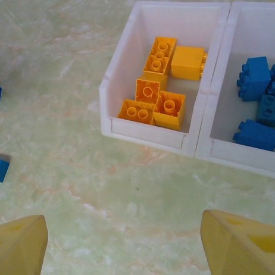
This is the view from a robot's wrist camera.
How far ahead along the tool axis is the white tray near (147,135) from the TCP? 18.3 centimetres
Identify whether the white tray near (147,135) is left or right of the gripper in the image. right
